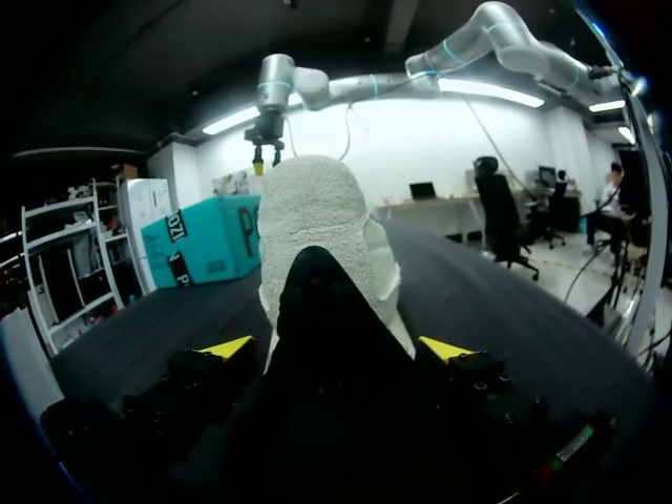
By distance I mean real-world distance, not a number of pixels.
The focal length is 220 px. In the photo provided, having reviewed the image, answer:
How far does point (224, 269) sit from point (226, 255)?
1.11 inches

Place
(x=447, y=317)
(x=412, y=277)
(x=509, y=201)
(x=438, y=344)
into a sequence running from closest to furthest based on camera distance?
(x=438, y=344) → (x=447, y=317) → (x=412, y=277) → (x=509, y=201)

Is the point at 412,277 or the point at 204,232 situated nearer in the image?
the point at 412,277

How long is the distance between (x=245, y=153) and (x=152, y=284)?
241.7 cm

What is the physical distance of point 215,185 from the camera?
323.3cm

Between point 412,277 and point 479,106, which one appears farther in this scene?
point 479,106

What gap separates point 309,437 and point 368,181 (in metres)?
3.155

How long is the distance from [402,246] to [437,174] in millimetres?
3035

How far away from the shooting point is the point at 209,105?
7.971ft

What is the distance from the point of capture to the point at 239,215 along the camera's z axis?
15.88 inches

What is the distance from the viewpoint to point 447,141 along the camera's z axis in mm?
2706

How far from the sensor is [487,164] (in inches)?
55.60

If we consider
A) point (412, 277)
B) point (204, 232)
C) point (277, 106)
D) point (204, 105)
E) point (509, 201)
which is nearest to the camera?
point (412, 277)

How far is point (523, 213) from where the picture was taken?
264.6cm

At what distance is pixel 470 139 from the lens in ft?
8.679

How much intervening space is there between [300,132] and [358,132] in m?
0.848

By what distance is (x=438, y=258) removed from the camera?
0.296 m

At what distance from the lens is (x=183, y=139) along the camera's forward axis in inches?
106.01

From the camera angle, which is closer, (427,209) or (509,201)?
(509,201)

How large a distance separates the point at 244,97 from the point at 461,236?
3947 millimetres

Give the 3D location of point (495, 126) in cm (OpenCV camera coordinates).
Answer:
(266.1, -221.0, 252.3)

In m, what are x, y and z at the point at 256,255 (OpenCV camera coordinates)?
(-0.169, -0.005, 0.449)

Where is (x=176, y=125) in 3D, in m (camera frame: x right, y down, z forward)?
(-2.680, -2.220, 2.489)
